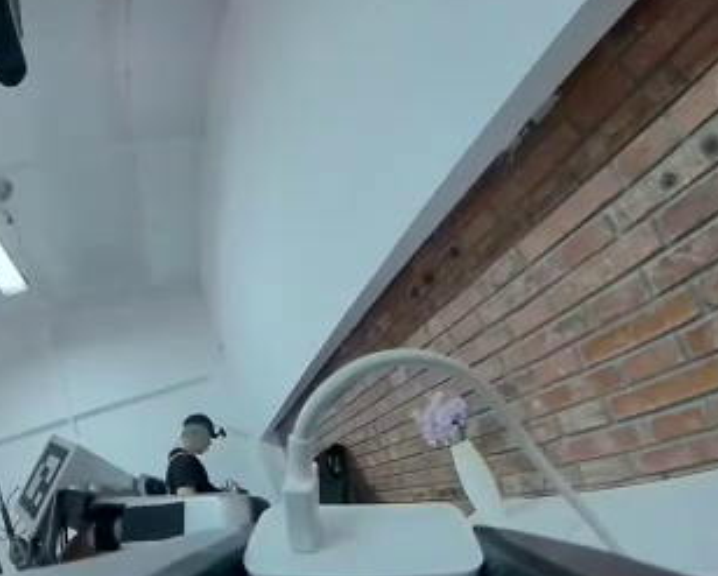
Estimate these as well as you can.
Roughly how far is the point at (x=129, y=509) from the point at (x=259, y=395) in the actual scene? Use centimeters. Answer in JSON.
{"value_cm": 231.1}
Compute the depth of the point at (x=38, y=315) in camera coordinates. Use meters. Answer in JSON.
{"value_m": 2.624}
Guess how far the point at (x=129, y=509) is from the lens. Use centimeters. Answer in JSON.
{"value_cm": 14.9}
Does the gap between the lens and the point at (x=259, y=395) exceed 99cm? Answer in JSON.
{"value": true}
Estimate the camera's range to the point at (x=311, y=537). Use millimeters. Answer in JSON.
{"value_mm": 67}
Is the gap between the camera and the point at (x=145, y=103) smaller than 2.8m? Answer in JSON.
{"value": true}
